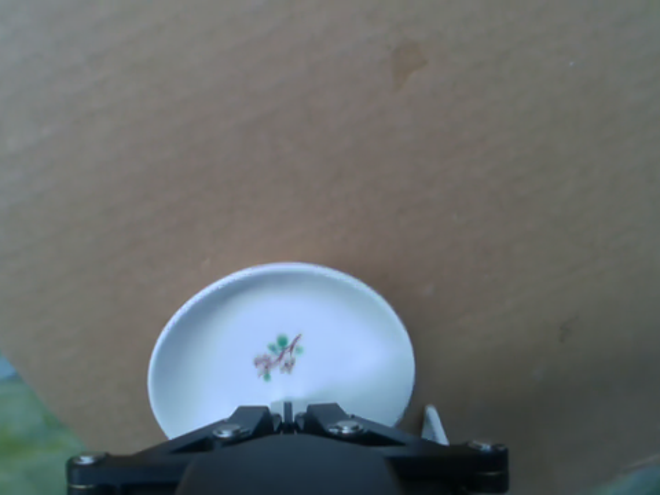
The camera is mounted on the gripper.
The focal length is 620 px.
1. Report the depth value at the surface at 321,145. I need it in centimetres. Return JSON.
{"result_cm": 21.6}
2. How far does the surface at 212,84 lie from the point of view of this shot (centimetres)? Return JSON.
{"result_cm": 20.1}
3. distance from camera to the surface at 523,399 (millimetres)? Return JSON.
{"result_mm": 286}
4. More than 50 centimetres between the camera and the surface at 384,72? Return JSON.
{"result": false}
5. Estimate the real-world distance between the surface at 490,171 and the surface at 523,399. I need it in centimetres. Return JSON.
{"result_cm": 11.6}
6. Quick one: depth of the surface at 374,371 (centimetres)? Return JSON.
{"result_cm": 23.9}
